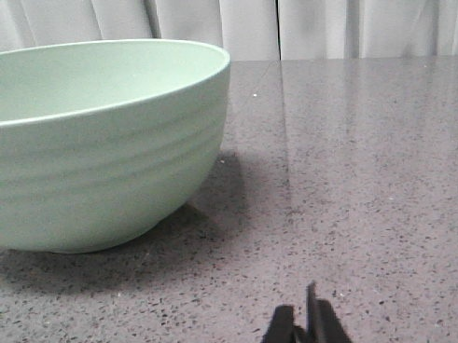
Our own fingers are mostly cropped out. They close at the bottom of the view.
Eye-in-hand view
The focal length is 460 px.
The horizontal offset in the image from the tool tip to the bowl at column 102, row 139 is 0.09 metres to the left.
Seen from the wrist camera, the bowl at column 102, row 139 sits off the gripper axis vertically, at 0.03 metres up.
Measured from the camera, the bowl at column 102, row 139 is 0.20 metres away.
